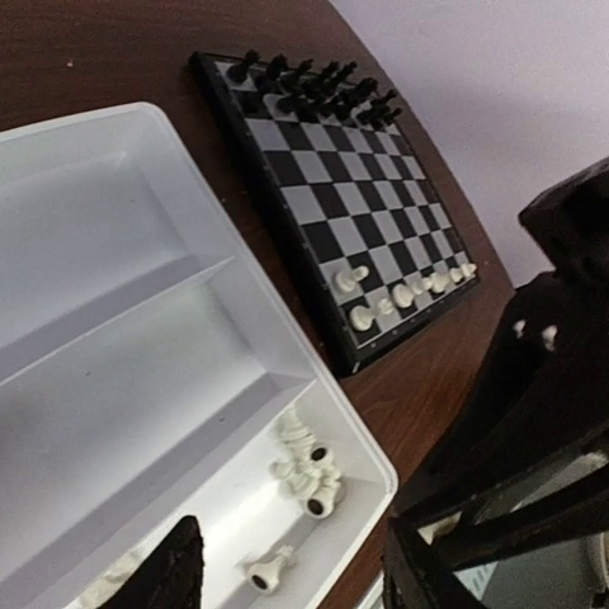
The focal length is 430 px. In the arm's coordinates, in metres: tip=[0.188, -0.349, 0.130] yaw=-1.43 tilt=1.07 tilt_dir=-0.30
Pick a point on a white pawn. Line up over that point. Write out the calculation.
White pawn: at (263, 574)
Spot straight below the gripper: (138, 522)
Error right in the image ~ 0.064 m
Error up in the image ~ -0.023 m
Image right, in the arm's axes = (cos(yaw), sin(yaw)) = (cos(-1.43), sin(-1.43)) = (0.140, -0.990)
Image up, in the arm's axes = (-sin(yaw), cos(yaw)) = (0.990, 0.140)
Move = error right * image right + error up * image up = 0.064 * (0.140, -0.990) + (-0.023) * (0.990, 0.140) = (-0.014, -0.067) m
Target = tip + move = (0.188, -0.349) + (-0.014, -0.067) = (0.174, -0.416) m
Length of the move = sqrt((-0.014)**2 + (-0.067)**2) = 0.068 m
Lined up before moving (within 0.02 m)? 0.068 >= 0.02, so no
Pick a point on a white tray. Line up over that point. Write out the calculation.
White tray: at (91, 358)
Spot straight below the gripper: (138, 522)
Error right in the image ~ -0.033 m
Error up in the image ~ 0.073 m
Image right, in the arm's axes = (cos(yaw), sin(yaw)) = (cos(-1.43), sin(-1.43)) = (0.140, -0.990)
Image up, in the arm's axes = (-sin(yaw), cos(yaw)) = (0.990, 0.140)
Move = error right * image right + error up * image up = -0.033 * (0.140, -0.990) + 0.073 * (0.990, 0.140) = (0.068, 0.043) m
Target = tip + move = (0.188, -0.349) + (0.068, 0.043) = (0.256, -0.306) m
Length of the move = sqrt(0.068**2 + 0.043**2) = 0.080 m
Lined up before moving (within 0.02 m)? 0.080 >= 0.02, so no
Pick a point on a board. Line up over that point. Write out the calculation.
Board: at (343, 190)
Spot straight below the gripper: (138, 522)
Error right in the image ~ 0.125 m
Error up in the image ~ 0.261 m
Image right, in the arm's axes = (cos(yaw), sin(yaw)) = (cos(-1.43), sin(-1.43)) = (0.140, -0.990)
Image up, in the arm's axes = (-sin(yaw), cos(yaw)) = (0.990, 0.140)
Move = error right * image right + error up * image up = 0.125 * (0.140, -0.990) + 0.261 * (0.990, 0.140) = (0.276, -0.087) m
Target = tip + move = (0.188, -0.349) + (0.276, -0.087) = (0.464, -0.436) m
Length of the move = sqrt(0.276**2 + (-0.087)**2) = 0.289 m
Lined up before moving (within 0.02 m)? 0.289 >= 0.02, so no
